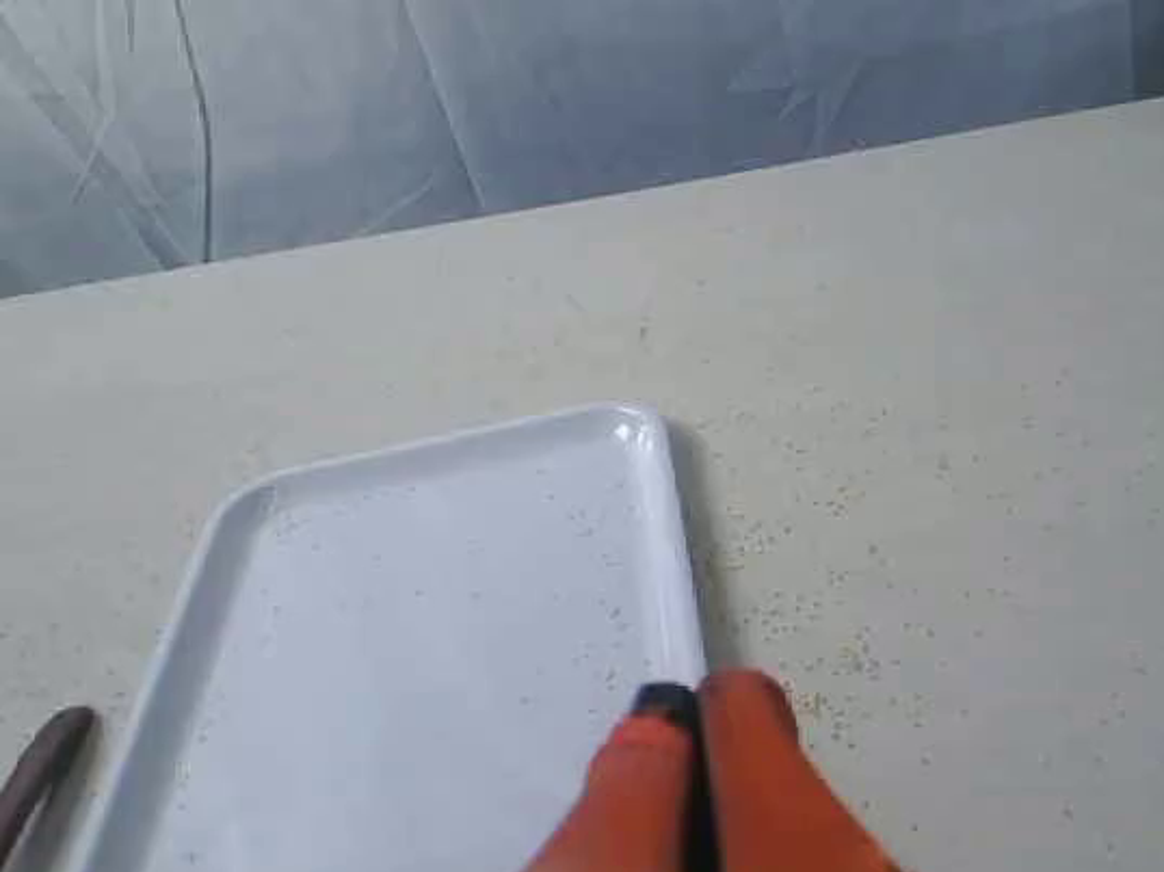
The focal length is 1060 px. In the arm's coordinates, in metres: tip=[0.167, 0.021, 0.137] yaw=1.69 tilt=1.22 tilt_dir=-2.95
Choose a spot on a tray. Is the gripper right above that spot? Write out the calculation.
Tray: at (390, 717)
Going straight down, the gripper lands: below the picture
Gap right in the picture: about -0.128 m
Gap up in the picture: about 0.145 m
Picture right, in the arm's axes = (cos(yaw), sin(yaw)) = (cos(1.69), sin(1.69)) = (-0.119, 0.993)
Picture up, in the arm's axes = (-sin(yaw), cos(yaw)) = (-0.993, -0.119)
Move = gap right * picture right + gap up * picture up = -0.128 * (-0.119, 0.993) + 0.145 * (-0.993, -0.119) = (-0.129, -0.144) m
Goal = tip + move = (0.167, 0.021) + (-0.129, -0.144) = (0.038, -0.123) m
Length of the move = sqrt((-0.129)^2 + (-0.144)^2) = 0.193 m
Lined up (within 0.02 m)? 0.193 >= 0.02, so no
